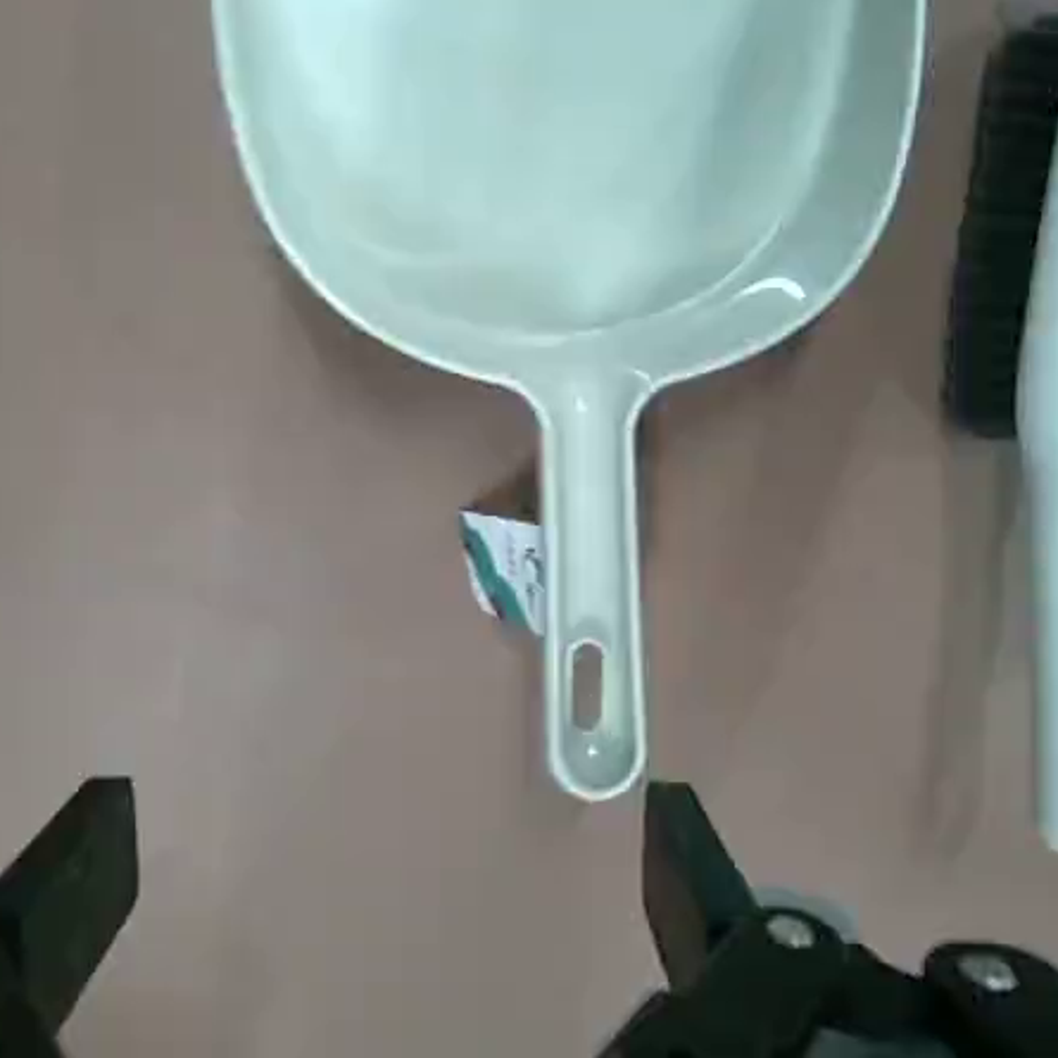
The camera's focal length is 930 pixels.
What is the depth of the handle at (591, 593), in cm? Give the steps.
True size: about 13.3 cm
Opposite edges: (590, 800), (593, 379)
Apparent size = sqrt((593 - 590)^2 + (800 - 379)^2) = 421 px
Depth = focal length * true size / apparent size = 930 * 13.3 / 421 = 29.4 cm
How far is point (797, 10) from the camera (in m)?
0.324
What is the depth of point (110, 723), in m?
0.373
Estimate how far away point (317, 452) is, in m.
0.353
